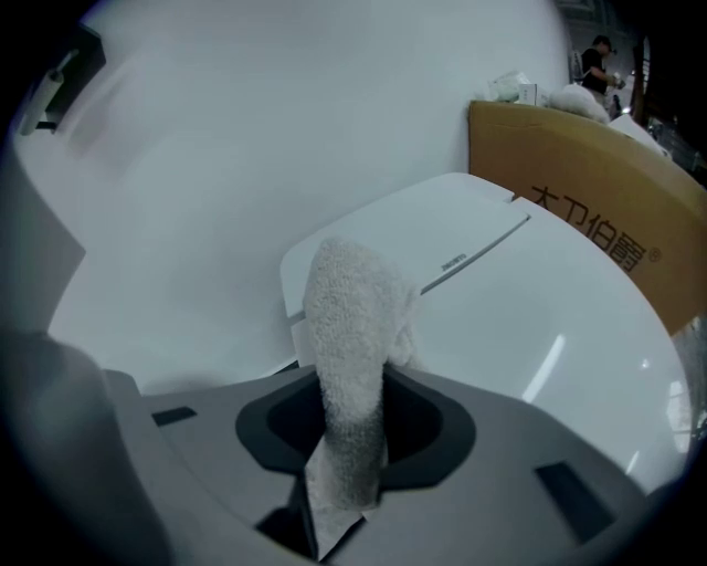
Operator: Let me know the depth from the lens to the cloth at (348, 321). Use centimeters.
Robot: 9.5
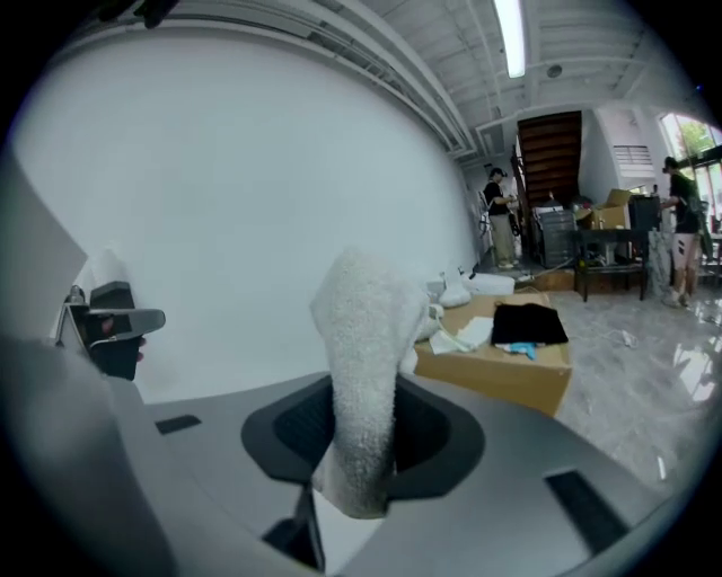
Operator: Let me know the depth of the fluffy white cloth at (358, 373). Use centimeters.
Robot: 8.6
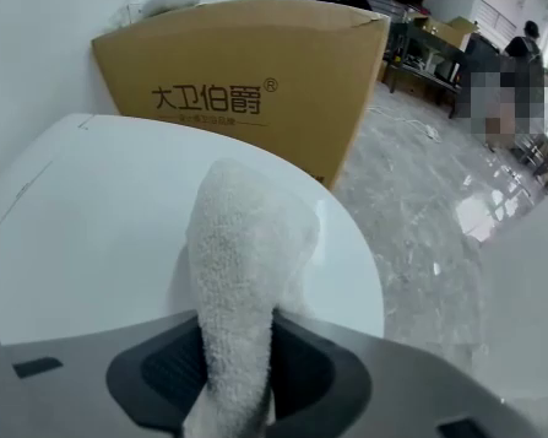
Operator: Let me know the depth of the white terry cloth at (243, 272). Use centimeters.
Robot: 9.4
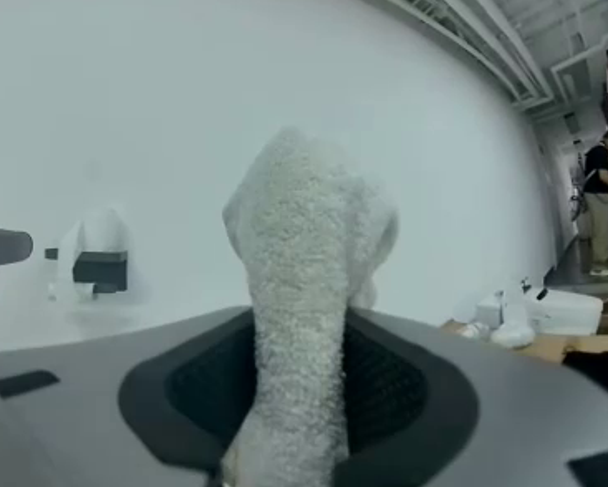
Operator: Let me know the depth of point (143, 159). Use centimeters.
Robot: 55.1
